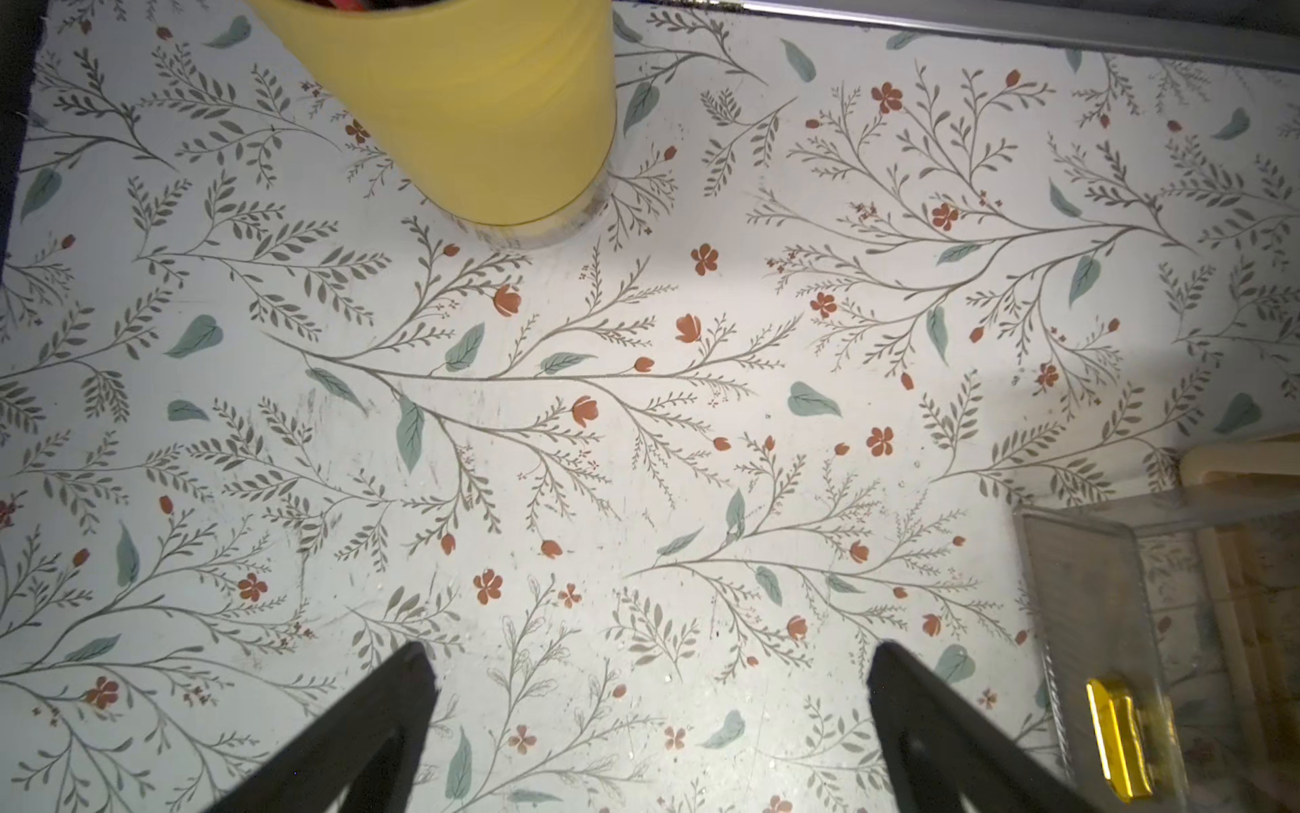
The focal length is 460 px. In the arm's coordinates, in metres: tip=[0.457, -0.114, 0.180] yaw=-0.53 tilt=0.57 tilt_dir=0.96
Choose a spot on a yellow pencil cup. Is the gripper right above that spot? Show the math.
Yellow pencil cup: at (476, 86)
Going straight down, the gripper lands at: (635, 533)
Error right in the image ~ -0.048 m
Error up in the image ~ 0.140 m
Image right, in the arm's axes = (cos(yaw), sin(yaw)) = (cos(-0.53), sin(-0.53)) = (0.863, -0.506)
Image up, in the arm's axes = (-sin(yaw), cos(yaw)) = (0.506, 0.863)
Move = error right * image right + error up * image up = -0.048 * (0.863, -0.506) + 0.140 * (0.506, 0.863) = (0.029, 0.145) m
Goal = tip + move = (0.457, -0.114) + (0.029, 0.145) = (0.486, 0.031) m
Length of the move = sqrt(0.029**2 + 0.145**2) = 0.148 m
Lined up (within 0.02 m)? 0.148 >= 0.02, so no
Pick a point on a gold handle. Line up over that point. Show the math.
Gold handle: at (1112, 706)
Going straight down, the gripper lands at: (635, 533)
Error right in the image ~ 0.214 m
Error up in the image ~ -0.065 m
Image right, in the arm's axes = (cos(yaw), sin(yaw)) = (cos(-0.53), sin(-0.53)) = (0.863, -0.506)
Image up, in the arm's axes = (-sin(yaw), cos(yaw)) = (0.506, 0.863)
Move = error right * image right + error up * image up = 0.214 * (0.863, -0.506) + (-0.065) * (0.506, 0.863) = (0.152, -0.164) m
Goal = tip + move = (0.457, -0.114) + (0.152, -0.164) = (0.609, -0.278) m
Length of the move = sqrt(0.152**2 + (-0.164)**2) = 0.224 m
Lined up before moving (within 0.02 m)? 0.224 >= 0.02, so no
